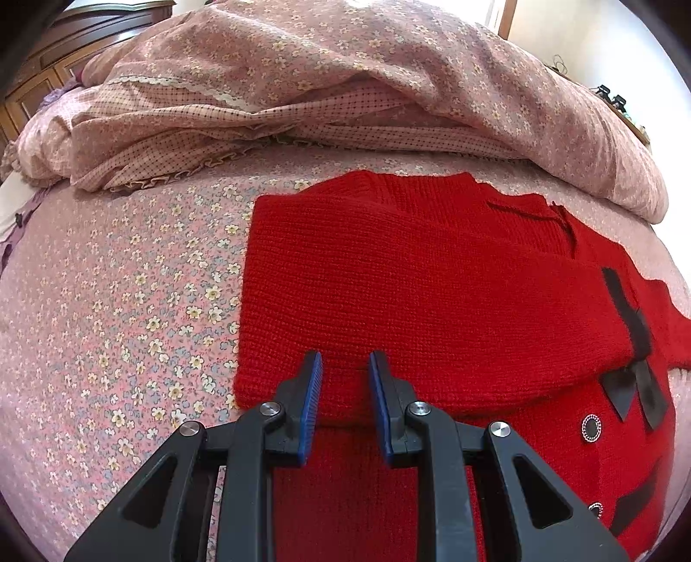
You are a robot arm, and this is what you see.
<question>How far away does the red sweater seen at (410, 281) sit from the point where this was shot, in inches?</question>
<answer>Maybe 5.8in.</answer>
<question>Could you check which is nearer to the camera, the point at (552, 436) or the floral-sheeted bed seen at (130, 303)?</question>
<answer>Pretty sure it's the point at (552, 436).</answer>
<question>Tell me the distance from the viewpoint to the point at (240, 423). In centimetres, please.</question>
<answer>I'd estimate 6.7cm.</answer>
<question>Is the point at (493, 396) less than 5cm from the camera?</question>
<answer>no</answer>
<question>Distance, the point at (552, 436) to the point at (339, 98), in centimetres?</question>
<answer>Roughly 29.2cm in a straight line.</answer>
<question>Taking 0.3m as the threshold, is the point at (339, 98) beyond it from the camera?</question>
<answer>no</answer>
